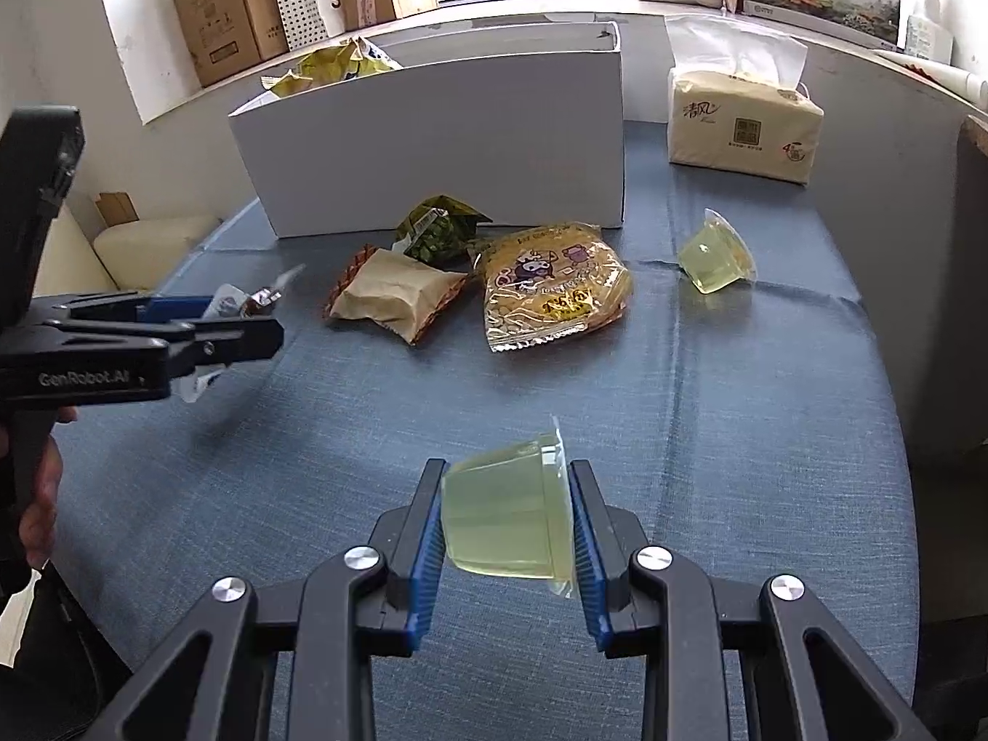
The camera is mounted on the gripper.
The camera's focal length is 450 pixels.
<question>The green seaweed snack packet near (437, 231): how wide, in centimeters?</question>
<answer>I'd put it at 4.1 cm.</answer>
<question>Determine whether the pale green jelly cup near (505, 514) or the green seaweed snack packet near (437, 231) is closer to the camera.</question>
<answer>The pale green jelly cup is in front.</answer>
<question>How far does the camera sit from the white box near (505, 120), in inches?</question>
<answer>Depth: 9.5 in.</answer>
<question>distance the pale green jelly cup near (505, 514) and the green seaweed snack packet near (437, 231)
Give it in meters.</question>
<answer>Looks like 0.186 m.</answer>
